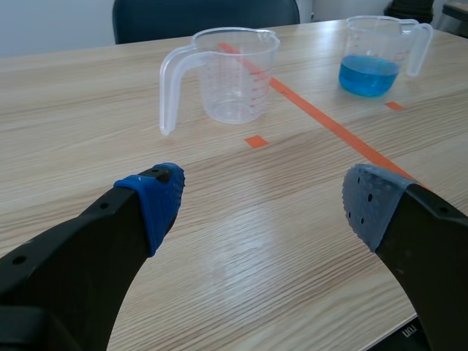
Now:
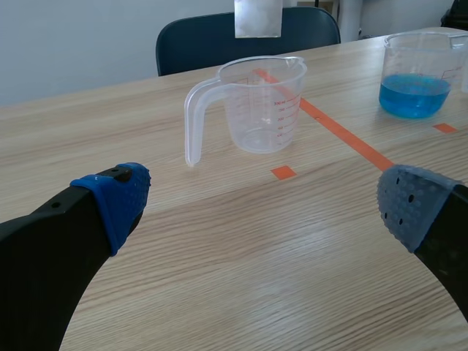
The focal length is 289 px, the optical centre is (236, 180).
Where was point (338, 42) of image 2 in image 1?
[298, 22]
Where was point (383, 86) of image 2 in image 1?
[343, 65]
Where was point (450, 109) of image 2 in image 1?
[398, 89]
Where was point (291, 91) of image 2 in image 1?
[265, 63]
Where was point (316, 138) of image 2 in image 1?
[284, 111]
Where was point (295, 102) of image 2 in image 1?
[267, 75]
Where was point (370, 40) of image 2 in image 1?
[326, 23]
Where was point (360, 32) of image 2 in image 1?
[312, 16]
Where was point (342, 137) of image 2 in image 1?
[307, 110]
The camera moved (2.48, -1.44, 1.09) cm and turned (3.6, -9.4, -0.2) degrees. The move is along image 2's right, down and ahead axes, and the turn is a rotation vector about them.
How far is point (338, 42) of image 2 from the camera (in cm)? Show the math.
Match in image 1: (298, 22)
Lens distortion: small
Corrected for the turn = (298, 22) rotated by (-3.6, 9.4, 0.2) degrees = (347, 38)
Parallax in x = 347 - 338 = 9 px, too small to triangulate
Depth by eye ~ 67.4 cm
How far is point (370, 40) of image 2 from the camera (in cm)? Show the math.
Match in image 1: (326, 23)
Lens distortion: small
Corrected for the turn = (326, 23) rotated by (-3.6, 9.4, 0.2) degrees = (378, 37)
Parallax in x = 378 - 370 = 8 px, too small to triangulate
Depth by eye ~ 68.2 cm
